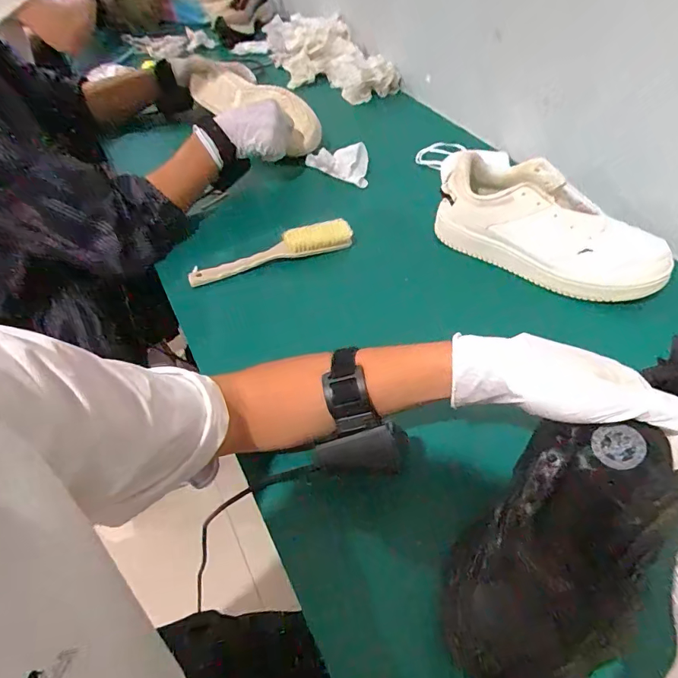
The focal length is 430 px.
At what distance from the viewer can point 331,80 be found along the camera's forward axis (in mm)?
894

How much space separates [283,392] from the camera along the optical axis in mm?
398

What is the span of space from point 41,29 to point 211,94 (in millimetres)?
737

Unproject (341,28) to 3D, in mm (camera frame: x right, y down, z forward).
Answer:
(6, -679, 951)

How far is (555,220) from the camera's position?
19.74 inches

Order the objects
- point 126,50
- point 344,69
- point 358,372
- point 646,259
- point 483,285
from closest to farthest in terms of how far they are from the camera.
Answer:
point 358,372 → point 646,259 → point 483,285 → point 344,69 → point 126,50

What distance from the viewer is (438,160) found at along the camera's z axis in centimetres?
72.3

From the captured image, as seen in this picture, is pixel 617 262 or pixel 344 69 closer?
pixel 617 262

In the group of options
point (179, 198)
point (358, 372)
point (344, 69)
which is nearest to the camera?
point (358, 372)

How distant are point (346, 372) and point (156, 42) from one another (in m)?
1.084

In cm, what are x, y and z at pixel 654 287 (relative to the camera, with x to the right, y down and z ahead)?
(36.2, -5.9, 49.8)

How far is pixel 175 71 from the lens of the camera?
794mm

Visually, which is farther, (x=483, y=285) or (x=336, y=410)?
(x=483, y=285)

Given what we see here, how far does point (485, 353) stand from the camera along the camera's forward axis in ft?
1.063

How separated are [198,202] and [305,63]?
18.60 inches

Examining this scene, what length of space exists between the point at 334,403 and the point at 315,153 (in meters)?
0.530

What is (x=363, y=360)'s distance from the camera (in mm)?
358

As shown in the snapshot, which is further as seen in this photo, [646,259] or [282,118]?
[282,118]

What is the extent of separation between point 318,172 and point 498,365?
1.754 ft

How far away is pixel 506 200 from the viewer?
51.1cm

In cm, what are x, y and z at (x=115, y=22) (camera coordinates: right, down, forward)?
(-59.9, -84.7, 116.3)

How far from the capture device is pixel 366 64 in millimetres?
863

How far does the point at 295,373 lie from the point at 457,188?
12.58 inches
